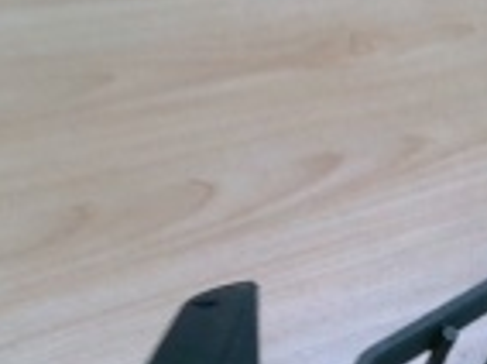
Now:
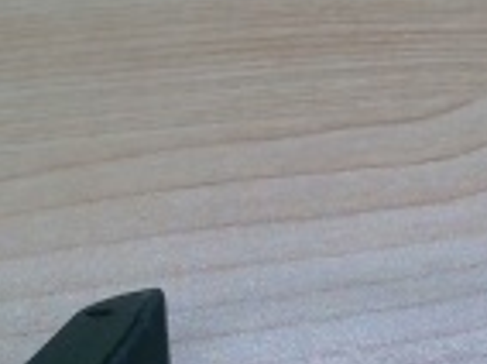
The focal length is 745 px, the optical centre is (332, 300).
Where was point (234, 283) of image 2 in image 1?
out of view
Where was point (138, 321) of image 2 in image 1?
on the gripper
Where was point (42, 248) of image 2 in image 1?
out of view
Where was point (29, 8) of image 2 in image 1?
out of view
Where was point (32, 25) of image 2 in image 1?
out of view
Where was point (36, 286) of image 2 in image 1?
out of view
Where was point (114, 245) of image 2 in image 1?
out of view
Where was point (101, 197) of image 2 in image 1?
out of view
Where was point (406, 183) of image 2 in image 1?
out of view
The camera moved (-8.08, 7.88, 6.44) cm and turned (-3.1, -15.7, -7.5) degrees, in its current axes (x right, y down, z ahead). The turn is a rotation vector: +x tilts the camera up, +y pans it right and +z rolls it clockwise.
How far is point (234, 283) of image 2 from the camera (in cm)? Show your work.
In image 1: out of view, so can't triangulate
Depth ≈ 12.1 cm
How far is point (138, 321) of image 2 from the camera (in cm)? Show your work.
In image 1: it moves with the camera, so can't triangulate
Depth ≈ 8.4 cm
